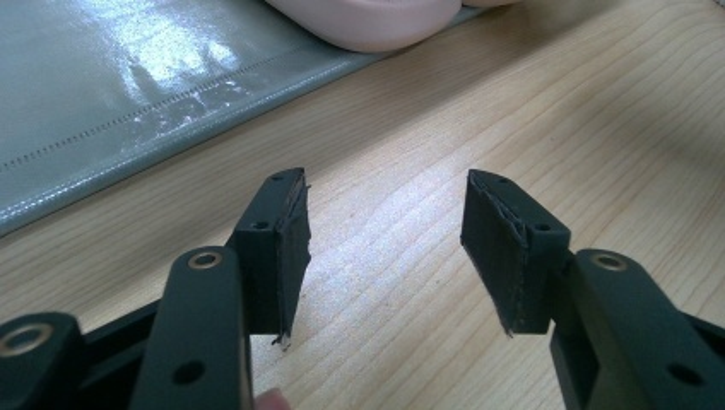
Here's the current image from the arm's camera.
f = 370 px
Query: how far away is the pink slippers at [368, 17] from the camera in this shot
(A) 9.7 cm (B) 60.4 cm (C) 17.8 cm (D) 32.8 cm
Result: (C) 17.8 cm
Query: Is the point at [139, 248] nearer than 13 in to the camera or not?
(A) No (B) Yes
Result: (B) Yes
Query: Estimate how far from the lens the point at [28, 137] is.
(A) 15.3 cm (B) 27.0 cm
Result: (A) 15.3 cm
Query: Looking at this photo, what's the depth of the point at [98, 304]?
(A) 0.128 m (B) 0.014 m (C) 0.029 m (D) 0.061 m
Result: (A) 0.128 m
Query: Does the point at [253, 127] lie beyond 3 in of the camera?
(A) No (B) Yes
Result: (B) Yes
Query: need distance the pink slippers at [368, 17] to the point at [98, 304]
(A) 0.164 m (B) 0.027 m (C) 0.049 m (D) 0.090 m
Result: (A) 0.164 m
